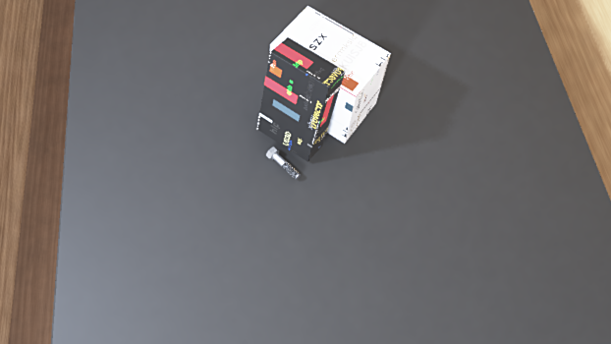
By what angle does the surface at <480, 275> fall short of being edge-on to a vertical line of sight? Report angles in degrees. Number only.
90
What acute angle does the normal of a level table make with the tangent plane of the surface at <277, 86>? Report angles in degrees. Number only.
11
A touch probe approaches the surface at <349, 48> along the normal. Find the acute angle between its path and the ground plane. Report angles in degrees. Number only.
90
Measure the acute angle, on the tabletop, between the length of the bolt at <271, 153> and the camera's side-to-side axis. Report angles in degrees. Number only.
45
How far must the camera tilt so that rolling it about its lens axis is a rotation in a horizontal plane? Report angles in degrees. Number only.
28
